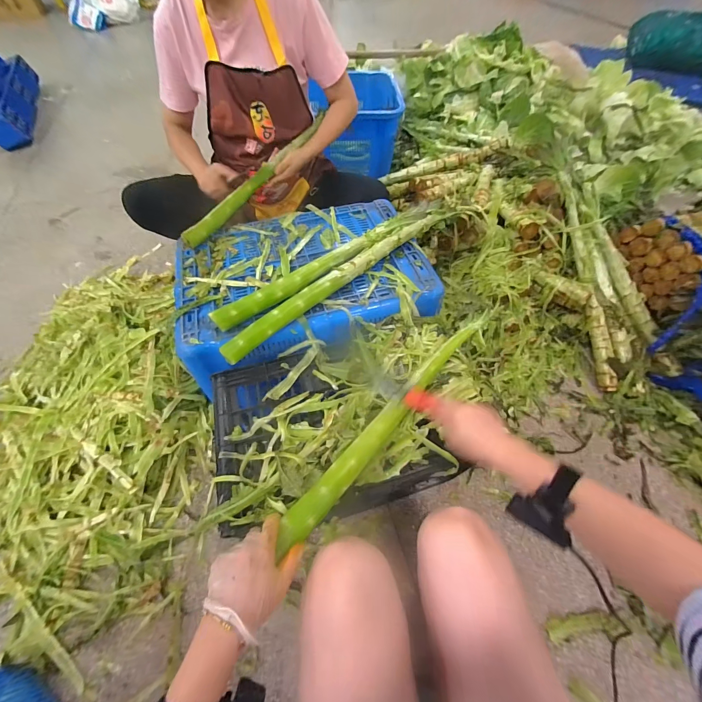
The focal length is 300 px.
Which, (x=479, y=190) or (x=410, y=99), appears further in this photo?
(x=410, y=99)

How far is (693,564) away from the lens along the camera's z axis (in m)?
0.267

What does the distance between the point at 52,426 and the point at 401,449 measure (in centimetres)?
93.4

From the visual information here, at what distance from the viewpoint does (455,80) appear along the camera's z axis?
1485 millimetres

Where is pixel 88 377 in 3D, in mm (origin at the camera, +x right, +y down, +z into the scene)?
(-720, 72, 834)

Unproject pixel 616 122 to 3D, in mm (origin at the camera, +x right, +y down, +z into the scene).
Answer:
(1211, -1042, 1388)

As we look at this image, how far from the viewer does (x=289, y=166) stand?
84.9 centimetres

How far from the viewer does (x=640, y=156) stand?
1453mm

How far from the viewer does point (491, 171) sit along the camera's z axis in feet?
3.652

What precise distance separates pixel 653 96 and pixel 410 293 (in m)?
2.230

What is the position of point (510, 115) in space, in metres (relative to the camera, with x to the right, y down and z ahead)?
(0.701, -1.030, 1.334)

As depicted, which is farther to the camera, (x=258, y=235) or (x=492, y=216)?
(x=492, y=216)

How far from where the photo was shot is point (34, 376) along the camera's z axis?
89.0 centimetres

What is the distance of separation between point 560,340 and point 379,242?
0.741 metres

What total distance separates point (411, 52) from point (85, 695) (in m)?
2.575

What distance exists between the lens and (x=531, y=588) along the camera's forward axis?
68.6 cm

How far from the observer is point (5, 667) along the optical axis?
1.861 feet

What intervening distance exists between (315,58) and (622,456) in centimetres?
131.6

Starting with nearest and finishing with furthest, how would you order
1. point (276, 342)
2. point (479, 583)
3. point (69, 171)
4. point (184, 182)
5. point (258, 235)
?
point (479, 583)
point (276, 342)
point (258, 235)
point (184, 182)
point (69, 171)

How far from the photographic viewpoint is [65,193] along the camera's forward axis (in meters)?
1.449

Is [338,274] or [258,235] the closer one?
[338,274]

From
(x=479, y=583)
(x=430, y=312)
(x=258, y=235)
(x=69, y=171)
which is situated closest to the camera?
(x=479, y=583)

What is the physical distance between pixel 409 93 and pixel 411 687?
2155 mm
